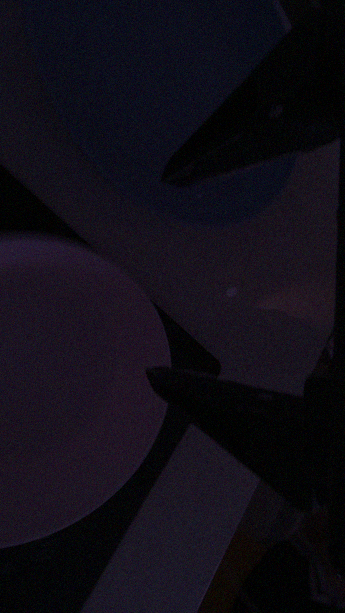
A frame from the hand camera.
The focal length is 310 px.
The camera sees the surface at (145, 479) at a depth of 19.9 cm.
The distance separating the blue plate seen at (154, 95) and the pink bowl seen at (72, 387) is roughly 19.7 cm.
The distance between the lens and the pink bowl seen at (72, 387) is 17.7 cm.
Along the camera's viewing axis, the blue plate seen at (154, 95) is 21.0 cm out.
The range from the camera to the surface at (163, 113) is 21.3 cm.
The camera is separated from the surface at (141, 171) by 19.8 cm.
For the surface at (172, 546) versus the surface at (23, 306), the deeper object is the surface at (172, 546).
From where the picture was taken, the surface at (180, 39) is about 22.2 cm away.
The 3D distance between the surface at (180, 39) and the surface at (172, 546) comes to 35.9 cm.
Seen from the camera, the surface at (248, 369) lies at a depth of 25.0 cm.
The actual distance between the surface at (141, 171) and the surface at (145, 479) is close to 19.9 cm.
